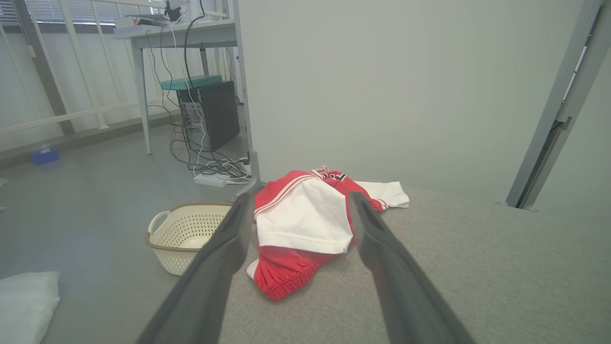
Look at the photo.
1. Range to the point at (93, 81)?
2004 millimeters
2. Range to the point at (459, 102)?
642 millimeters
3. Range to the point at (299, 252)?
291 millimeters
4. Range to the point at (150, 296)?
725 millimeters
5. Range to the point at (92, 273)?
808 millimeters
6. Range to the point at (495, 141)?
636 millimeters
